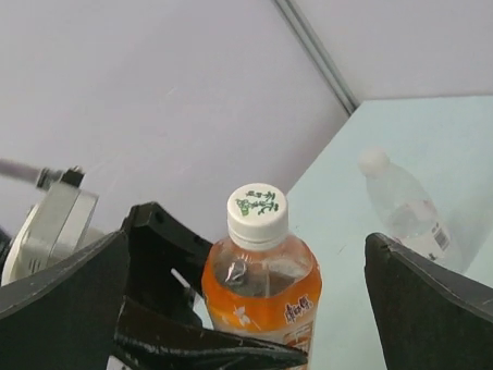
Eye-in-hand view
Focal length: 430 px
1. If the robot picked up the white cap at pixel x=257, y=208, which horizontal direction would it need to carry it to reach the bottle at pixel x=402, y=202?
Right
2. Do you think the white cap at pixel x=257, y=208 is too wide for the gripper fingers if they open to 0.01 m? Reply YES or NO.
YES
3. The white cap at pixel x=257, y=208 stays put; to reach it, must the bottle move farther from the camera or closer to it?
Closer
